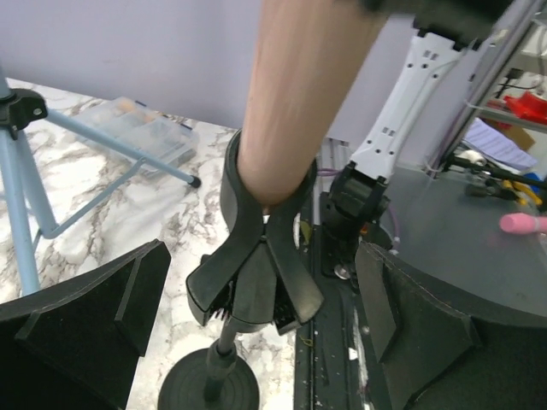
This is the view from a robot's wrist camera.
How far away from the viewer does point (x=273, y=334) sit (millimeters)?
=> 444
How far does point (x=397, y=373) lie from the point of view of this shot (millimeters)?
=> 106
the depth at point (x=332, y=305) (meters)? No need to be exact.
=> 0.50
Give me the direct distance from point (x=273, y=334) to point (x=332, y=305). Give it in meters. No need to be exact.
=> 0.10
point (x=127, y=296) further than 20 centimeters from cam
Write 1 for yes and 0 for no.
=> 0
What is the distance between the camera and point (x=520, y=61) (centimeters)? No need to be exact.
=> 68
